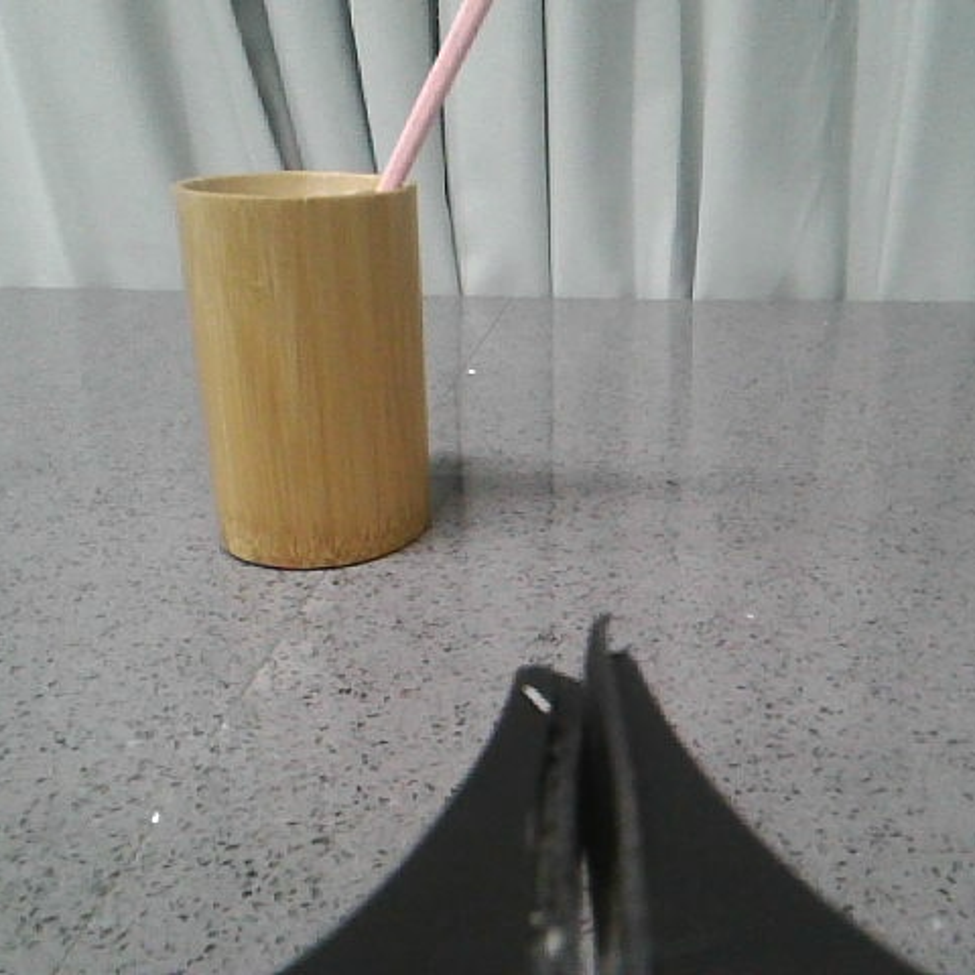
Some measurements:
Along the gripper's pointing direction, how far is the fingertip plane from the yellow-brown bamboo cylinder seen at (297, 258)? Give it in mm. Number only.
222
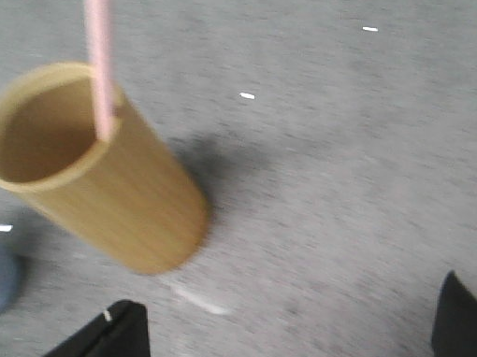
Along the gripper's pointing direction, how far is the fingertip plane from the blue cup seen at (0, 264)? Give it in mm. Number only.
202
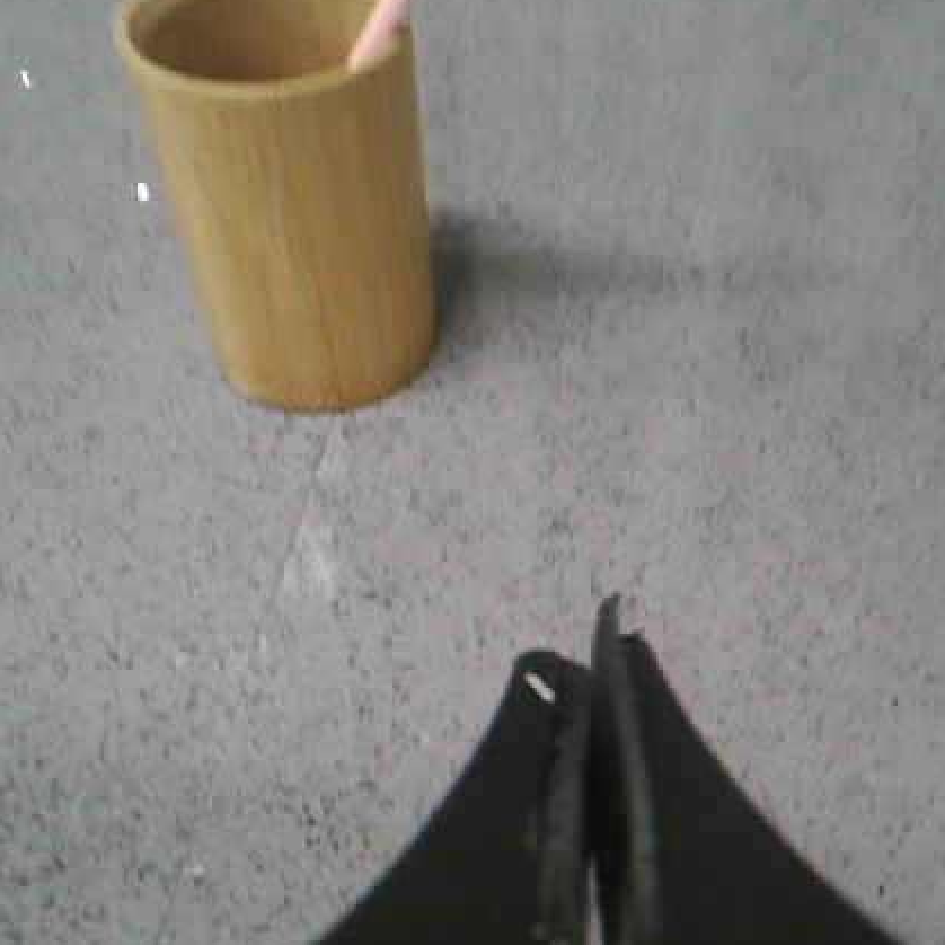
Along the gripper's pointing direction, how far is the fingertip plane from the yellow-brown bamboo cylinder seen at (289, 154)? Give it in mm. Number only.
214
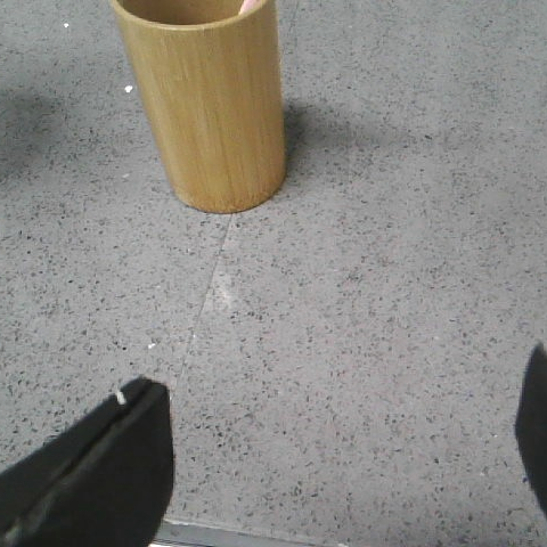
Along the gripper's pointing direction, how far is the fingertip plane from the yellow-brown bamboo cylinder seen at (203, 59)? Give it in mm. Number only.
190
